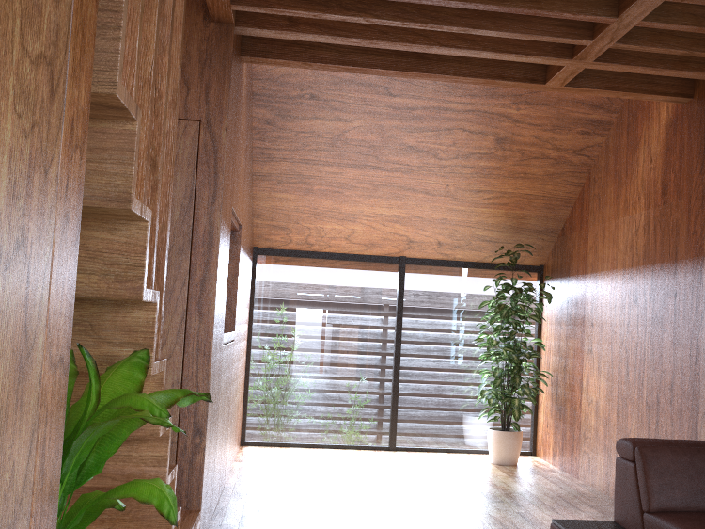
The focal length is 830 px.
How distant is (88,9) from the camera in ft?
4.16

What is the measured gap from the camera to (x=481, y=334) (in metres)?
6.47

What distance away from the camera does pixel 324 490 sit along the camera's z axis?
497 centimetres

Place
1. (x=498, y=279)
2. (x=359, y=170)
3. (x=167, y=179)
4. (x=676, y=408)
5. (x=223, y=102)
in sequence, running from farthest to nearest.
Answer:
(x=498, y=279) > (x=359, y=170) > (x=676, y=408) > (x=223, y=102) > (x=167, y=179)

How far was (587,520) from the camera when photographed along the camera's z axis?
11.9 feet

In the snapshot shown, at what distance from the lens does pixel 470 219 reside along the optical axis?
6349 millimetres

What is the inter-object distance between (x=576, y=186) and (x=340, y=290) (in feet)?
6.66

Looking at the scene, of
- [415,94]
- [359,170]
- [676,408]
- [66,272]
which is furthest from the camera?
[359,170]

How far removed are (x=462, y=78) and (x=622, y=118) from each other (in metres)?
1.57

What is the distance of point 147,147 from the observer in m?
2.01

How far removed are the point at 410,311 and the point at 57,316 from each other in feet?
18.5

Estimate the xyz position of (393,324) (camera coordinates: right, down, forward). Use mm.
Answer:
(333, 484, 6744)

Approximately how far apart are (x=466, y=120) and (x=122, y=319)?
3.81m

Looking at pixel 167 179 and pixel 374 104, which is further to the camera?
pixel 374 104

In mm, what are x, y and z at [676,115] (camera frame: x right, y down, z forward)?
(1799, -829, 4540)

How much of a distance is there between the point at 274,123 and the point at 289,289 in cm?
162

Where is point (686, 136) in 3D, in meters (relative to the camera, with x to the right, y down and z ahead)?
(1.80, -0.69, 4.40)

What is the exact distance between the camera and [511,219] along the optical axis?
634 cm

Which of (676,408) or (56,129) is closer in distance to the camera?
(56,129)

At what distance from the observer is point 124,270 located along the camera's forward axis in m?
1.87

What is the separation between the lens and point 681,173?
4.42m

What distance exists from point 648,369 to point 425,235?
2299 mm

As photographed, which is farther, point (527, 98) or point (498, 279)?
point (498, 279)
